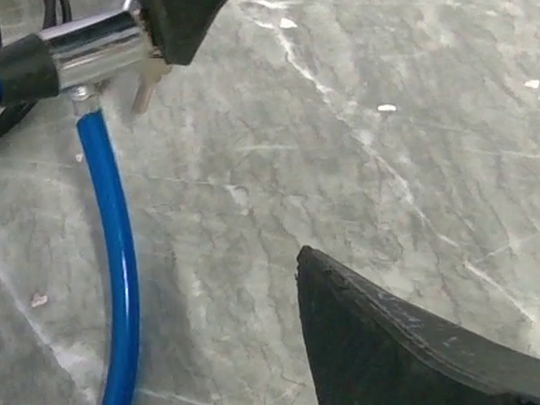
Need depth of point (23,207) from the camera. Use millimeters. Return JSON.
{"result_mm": 278}
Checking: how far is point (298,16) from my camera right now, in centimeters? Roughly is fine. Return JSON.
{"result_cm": 33}
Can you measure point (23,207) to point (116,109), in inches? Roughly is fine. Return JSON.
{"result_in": 3}
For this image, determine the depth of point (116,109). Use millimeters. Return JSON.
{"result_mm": 303}
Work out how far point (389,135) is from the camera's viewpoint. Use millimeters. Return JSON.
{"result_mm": 291}
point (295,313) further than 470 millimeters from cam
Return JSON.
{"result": false}
